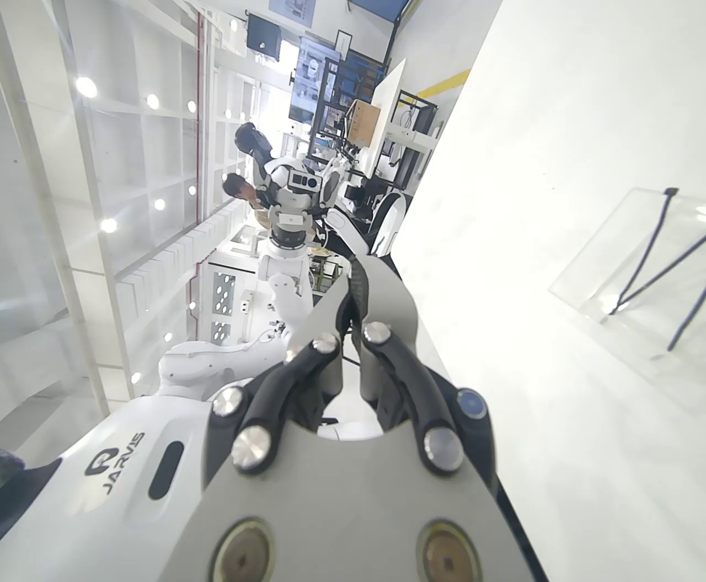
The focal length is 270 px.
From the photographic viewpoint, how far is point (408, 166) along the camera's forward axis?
2370mm

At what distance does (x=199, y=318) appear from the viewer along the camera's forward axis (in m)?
5.572

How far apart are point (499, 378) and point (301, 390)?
0.301 metres

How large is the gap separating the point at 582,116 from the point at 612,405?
0.944 ft

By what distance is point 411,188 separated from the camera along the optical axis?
2.405m

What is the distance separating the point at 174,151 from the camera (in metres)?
4.334

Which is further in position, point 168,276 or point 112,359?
point 168,276

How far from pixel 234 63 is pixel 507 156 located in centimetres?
609.1

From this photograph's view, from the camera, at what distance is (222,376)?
58.3 cm

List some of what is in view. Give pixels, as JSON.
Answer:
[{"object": "clear tray", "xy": [593, 276]}]

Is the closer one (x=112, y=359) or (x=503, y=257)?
(x=503, y=257)

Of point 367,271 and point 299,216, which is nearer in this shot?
point 367,271

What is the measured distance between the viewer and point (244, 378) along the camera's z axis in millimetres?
612

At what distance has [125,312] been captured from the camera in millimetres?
3874

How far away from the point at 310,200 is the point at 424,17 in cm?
381.0

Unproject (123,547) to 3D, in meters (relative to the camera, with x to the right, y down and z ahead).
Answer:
(-0.252, 0.288, 0.257)

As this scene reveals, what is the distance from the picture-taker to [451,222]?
0.463 metres

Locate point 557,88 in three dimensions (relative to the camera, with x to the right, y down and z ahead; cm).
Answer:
(24.5, -23.4, 30.5)
